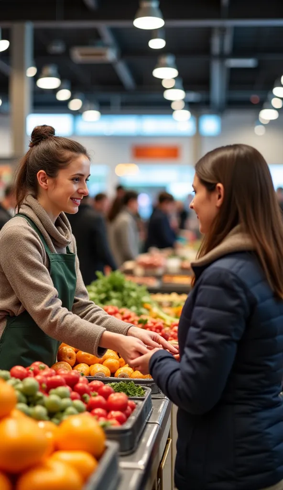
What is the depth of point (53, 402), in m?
1.802
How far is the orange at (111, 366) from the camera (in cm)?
302.3
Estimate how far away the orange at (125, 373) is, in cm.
297.9
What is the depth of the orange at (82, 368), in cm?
292.2
